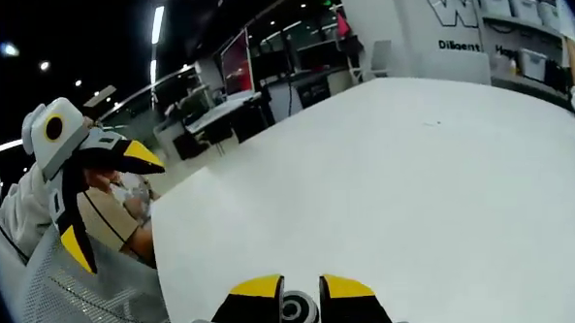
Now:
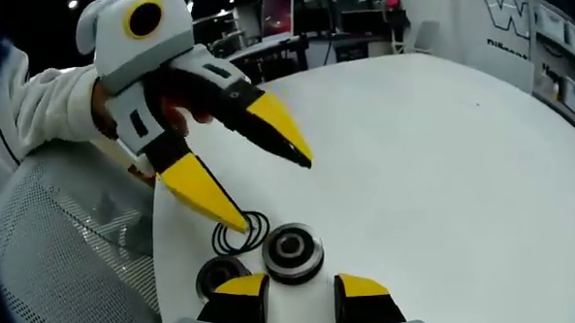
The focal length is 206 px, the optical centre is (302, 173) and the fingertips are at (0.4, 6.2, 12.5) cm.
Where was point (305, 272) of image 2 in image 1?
out of view
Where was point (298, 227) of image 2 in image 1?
[293, 294]
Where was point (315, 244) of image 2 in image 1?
[310, 306]
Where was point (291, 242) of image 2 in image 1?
[290, 308]
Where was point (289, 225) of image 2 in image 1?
[286, 294]
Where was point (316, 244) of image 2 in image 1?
[310, 306]
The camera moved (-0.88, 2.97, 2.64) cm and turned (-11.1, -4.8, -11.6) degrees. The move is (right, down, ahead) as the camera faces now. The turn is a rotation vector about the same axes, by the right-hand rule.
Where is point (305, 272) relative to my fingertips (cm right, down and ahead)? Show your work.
Same point in image 1: out of view, so can't triangulate
Estimated depth ≈ 12.1 cm
Right of the camera ≈ 0.2 cm
Down from the camera ≈ 6.3 cm
From the fingertips = (right, down, depth) − fingertips = (0.2, 6.3, 12.1) − (0.4, 6.2, 12.5) = (-0.2, 0.1, -0.4) cm
Between the fingers? yes
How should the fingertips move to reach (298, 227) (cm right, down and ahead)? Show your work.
Same point in image 1: (293, 294)
Lens distortion: too large to triangulate
Estimated depth ≈ 14.2 cm
Right of the camera = (x − centre x) × depth ÷ focal length = (298 − 302) × 14.2 ÷ 206 = -0.3 cm
Down from the camera = (y − centre y) × depth ÷ focal length = (227 − 173) × 14.2 ÷ 206 = 3.7 cm
From the fingertips = (right, down, depth) − fingertips = (-0.3, 3.7, 14.2) − (0.4, 6.2, 12.5) = (-0.7, -2.5, 1.7) cm
Between the fingers? no
